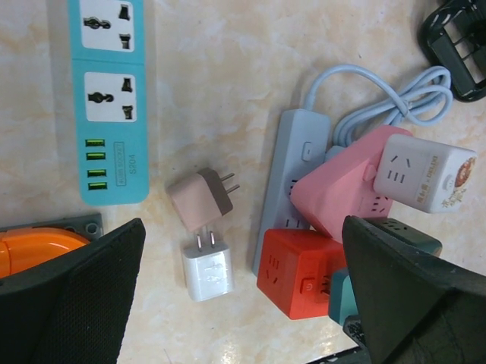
How far do the fingertips need to slide left or right to match up with the white plug at (x=424, y=170), in mm? Format: JSON Positive means left. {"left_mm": -147}
Where along the depth axis is the white plug at (x=424, y=170), counting from the camera, in mm? Format: JSON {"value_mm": 268}
